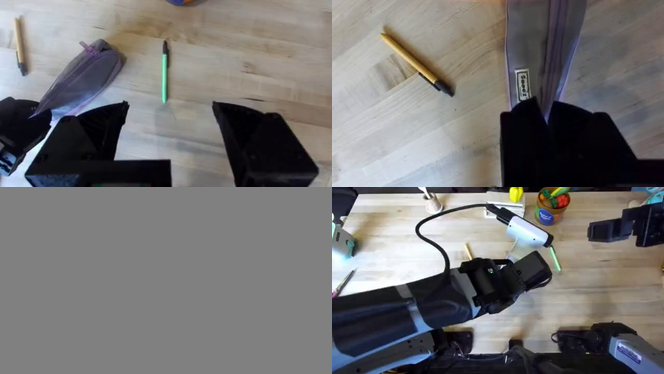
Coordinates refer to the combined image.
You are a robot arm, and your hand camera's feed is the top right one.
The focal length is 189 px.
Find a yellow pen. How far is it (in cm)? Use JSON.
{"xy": [416, 64], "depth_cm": 28.7}
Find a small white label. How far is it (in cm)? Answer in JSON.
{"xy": [523, 86], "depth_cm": 18.0}
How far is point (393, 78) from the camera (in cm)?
30.7
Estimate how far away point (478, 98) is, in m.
0.285
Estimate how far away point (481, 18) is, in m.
0.269
